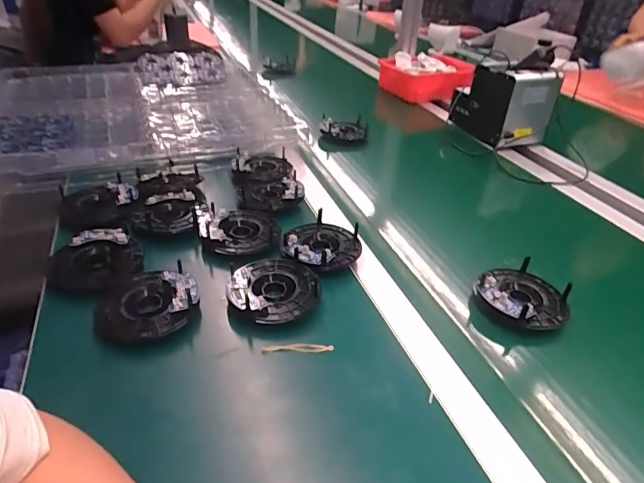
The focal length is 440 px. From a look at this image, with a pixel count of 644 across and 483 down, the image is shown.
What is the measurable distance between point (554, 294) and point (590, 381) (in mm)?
609

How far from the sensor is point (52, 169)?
0.662m

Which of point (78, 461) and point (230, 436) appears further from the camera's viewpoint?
point (230, 436)

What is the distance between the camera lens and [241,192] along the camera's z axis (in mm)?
665

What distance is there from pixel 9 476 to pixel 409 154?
3.891ft

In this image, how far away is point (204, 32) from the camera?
197.5 cm

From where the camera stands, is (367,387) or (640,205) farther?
(640,205)

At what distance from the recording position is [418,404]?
1.287 feet

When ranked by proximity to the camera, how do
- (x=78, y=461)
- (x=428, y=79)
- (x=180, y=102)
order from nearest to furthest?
(x=78, y=461)
(x=180, y=102)
(x=428, y=79)

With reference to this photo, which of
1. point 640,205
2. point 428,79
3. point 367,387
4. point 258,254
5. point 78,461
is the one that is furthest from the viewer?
point 428,79

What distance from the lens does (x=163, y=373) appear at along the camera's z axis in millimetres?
405

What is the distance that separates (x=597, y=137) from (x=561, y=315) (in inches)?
45.23

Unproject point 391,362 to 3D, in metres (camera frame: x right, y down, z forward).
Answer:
(0.067, 0.118, 0.429)

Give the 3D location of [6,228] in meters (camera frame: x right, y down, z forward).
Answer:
(-0.813, -0.034, 1.134)

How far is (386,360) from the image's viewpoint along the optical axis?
1.417ft

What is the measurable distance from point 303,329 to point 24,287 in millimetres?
837

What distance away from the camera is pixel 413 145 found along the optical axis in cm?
122.4

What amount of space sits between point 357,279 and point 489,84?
625 millimetres

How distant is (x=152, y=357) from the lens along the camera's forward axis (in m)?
0.424

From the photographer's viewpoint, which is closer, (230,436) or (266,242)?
(230,436)

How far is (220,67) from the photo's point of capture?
120.0cm

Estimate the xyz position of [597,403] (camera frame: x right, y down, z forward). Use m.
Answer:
(0.592, 0.348, 0.947)

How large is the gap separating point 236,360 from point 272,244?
0.577 feet
